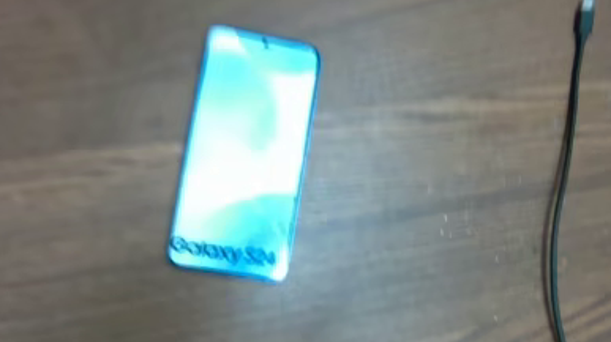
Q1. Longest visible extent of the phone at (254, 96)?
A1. Approximately 156 millimeters.

